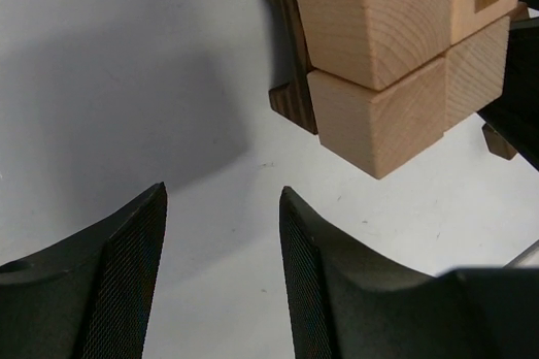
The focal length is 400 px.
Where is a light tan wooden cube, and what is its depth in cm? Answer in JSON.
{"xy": [376, 130], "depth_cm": 11.5}
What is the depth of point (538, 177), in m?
0.330
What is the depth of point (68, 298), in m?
0.066
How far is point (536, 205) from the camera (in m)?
0.352
